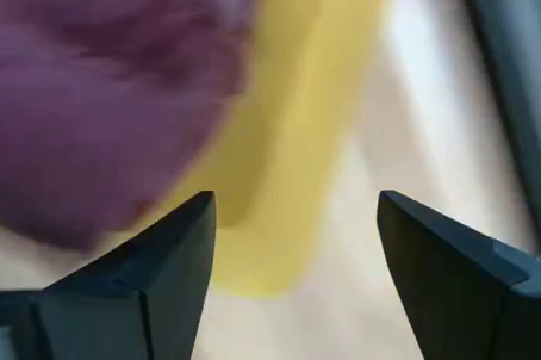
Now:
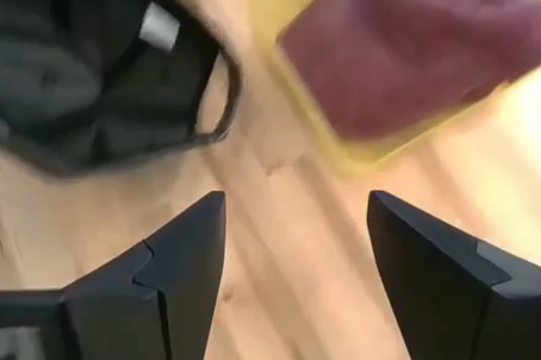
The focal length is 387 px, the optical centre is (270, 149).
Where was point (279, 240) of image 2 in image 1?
out of view
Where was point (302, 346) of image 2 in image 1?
out of view
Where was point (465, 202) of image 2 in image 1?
out of view
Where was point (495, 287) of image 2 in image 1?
on the gripper
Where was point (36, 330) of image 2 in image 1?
on the gripper
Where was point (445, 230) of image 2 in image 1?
on the gripper
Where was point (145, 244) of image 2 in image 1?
on the gripper
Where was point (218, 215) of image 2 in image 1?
on the gripper
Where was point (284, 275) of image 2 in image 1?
out of view
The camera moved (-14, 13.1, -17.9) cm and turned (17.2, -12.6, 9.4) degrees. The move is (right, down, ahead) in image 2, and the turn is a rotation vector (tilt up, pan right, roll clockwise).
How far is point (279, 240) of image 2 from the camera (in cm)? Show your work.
Match in image 1: out of view, so can't triangulate
Depth ≈ 33.1 cm
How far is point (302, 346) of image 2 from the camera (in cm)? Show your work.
Match in image 1: out of view, so can't triangulate
Depth ≈ 30.5 cm
